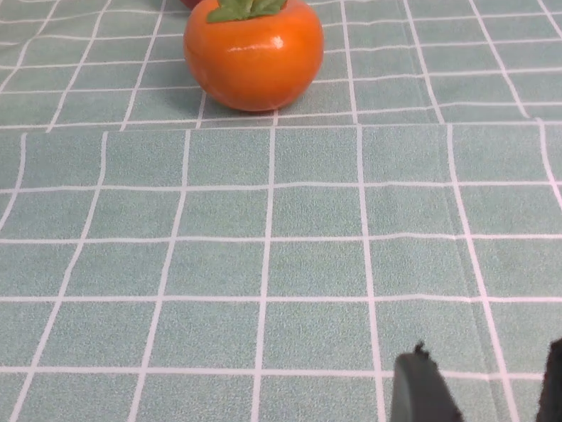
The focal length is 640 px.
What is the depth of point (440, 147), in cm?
35.0
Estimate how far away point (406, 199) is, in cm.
32.8
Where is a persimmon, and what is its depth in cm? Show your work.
Pixel: (253, 50)
Endpoints: (189, 17), (314, 77)
Apparent size = √((314 - 189)² + (77 - 17)²) = 139 px
True size ≈ 8.3 cm
Depth = focal length × true size / apparent size = 640 × 8.3 / 139 = 38.2 cm
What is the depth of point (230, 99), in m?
0.386
